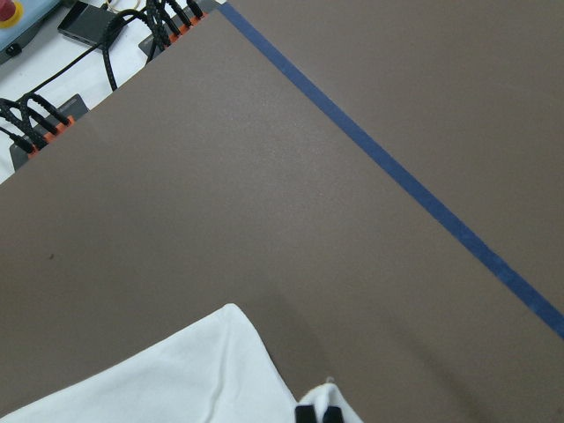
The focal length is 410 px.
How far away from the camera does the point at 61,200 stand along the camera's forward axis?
30.0 centimetres

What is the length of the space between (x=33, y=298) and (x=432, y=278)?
26.3 cm

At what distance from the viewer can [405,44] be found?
29.2 centimetres

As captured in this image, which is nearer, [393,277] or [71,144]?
[393,277]

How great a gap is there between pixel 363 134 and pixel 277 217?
0.081 metres

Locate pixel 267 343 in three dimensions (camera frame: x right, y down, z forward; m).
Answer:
(-0.009, 0.080, 0.245)

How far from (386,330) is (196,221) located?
140 mm

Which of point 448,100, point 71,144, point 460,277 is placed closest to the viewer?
point 460,277

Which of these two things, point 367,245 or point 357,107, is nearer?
point 367,245

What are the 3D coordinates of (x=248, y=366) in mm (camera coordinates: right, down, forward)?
(-21, 92, 240)

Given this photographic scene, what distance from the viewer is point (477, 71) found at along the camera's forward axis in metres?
0.276

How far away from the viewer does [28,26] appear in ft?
1.524

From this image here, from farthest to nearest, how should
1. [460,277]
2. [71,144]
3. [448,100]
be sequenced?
[71,144], [448,100], [460,277]

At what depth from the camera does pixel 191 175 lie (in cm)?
28.8

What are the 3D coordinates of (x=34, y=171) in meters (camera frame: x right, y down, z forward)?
(-0.190, -0.030, 0.312)

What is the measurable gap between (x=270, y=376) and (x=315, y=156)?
14.2 centimetres

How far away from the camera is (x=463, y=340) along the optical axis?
228 millimetres

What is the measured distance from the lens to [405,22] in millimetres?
297

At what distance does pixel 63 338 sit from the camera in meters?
0.267

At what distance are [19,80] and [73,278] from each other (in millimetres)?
320

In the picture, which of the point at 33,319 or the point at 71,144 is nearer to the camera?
the point at 33,319

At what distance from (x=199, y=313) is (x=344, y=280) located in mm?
93

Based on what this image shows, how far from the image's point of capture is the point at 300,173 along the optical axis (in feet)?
0.903
